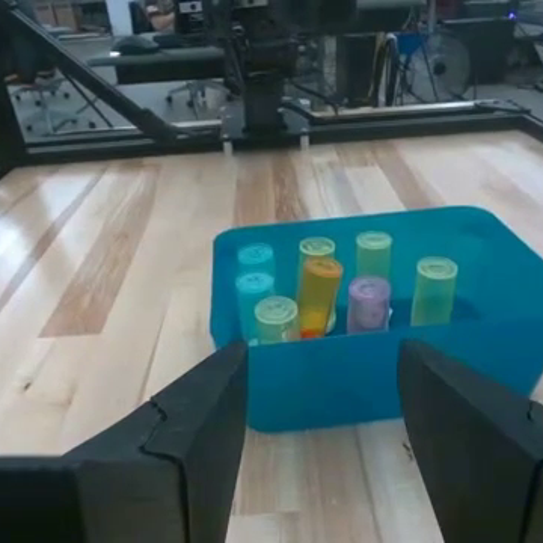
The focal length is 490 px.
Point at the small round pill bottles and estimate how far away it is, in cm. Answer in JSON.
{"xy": [320, 287], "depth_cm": 28.8}
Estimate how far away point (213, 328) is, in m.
0.237
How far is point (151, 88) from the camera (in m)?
1.195
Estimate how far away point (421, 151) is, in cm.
64.4
